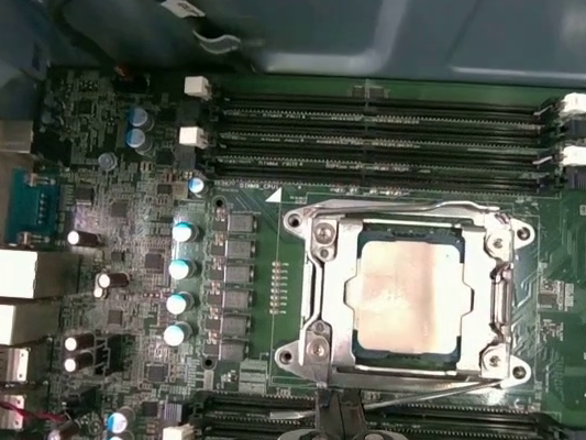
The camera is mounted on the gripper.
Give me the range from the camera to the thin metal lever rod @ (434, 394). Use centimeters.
~16.7 centimeters
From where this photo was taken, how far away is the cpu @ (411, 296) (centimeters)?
~16.7 centimeters
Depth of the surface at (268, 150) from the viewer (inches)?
~7.2 inches
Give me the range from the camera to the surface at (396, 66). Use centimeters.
~17.9 centimeters
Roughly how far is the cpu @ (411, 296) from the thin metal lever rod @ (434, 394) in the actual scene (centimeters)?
~4.1 centimeters
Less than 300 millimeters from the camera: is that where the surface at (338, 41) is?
Yes
